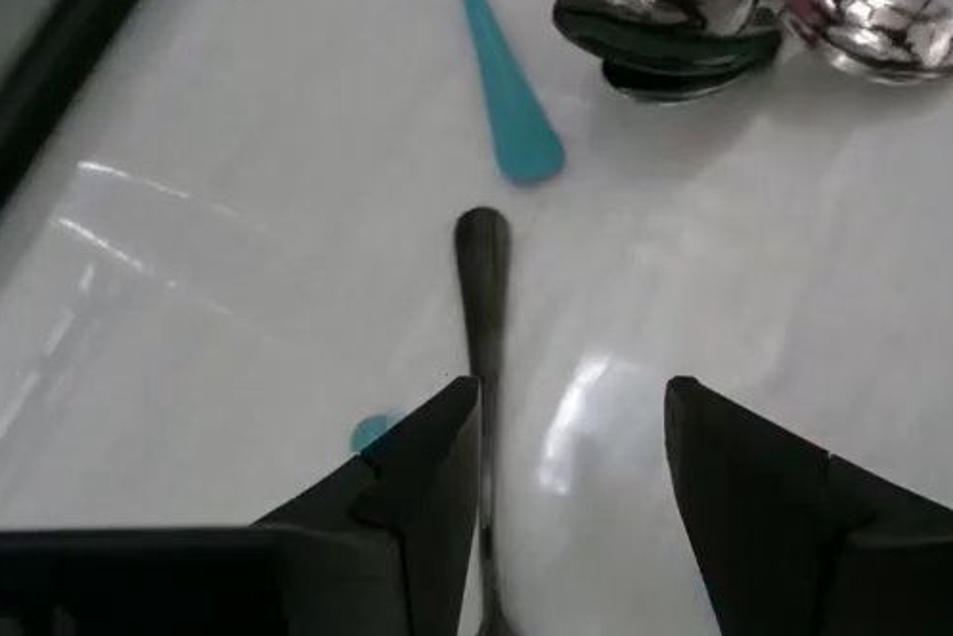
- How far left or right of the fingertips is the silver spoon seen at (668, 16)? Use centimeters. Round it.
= 3 to the right
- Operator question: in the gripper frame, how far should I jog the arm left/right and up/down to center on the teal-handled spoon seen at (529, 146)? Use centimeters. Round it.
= 1 to the left / 3 up
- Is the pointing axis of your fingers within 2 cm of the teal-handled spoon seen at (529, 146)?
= nope
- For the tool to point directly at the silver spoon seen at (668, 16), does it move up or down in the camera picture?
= up
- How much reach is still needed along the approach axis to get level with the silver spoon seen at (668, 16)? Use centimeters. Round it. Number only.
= 8
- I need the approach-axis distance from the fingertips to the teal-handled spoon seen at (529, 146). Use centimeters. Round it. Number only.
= 10
